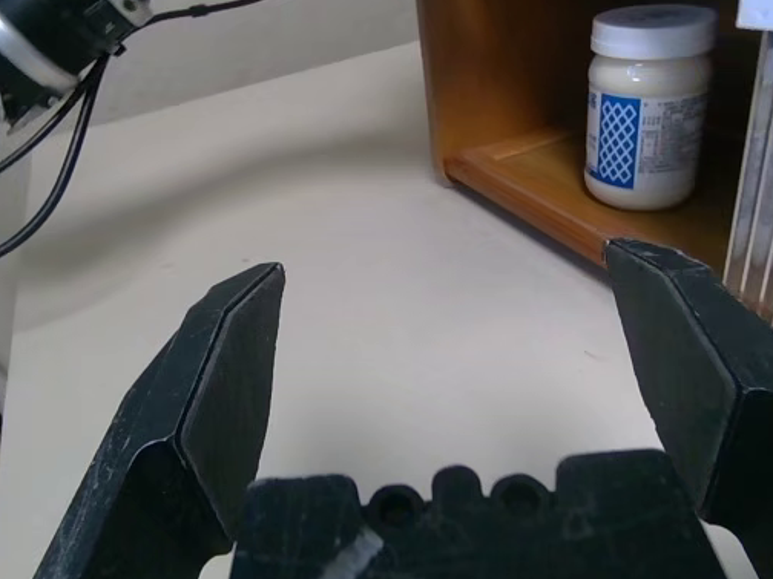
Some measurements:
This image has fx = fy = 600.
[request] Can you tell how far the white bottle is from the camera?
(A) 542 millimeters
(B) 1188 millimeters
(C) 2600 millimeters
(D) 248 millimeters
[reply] (D) 248 millimeters
